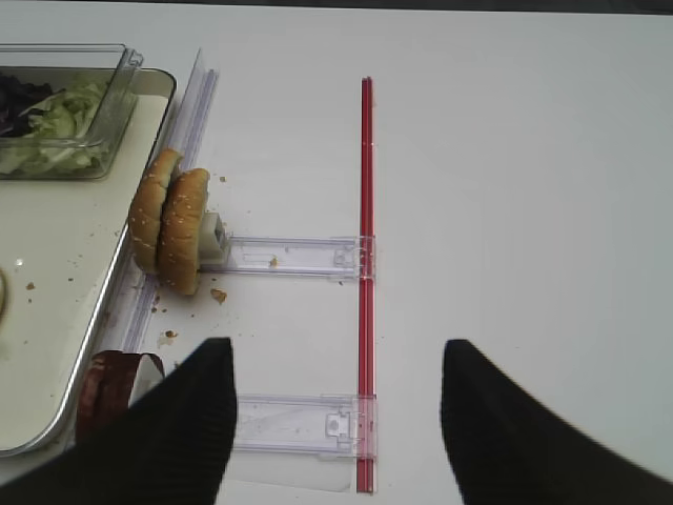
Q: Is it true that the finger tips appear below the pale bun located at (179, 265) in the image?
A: Yes
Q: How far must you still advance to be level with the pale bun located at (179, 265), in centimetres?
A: 21.0
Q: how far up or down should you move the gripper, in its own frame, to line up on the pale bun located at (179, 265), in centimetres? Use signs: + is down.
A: 6.8
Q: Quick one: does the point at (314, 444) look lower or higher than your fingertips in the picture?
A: Lower
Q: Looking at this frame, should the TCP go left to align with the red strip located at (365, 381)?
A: No
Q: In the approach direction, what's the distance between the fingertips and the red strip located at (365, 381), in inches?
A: 7.4
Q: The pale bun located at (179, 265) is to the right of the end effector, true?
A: No
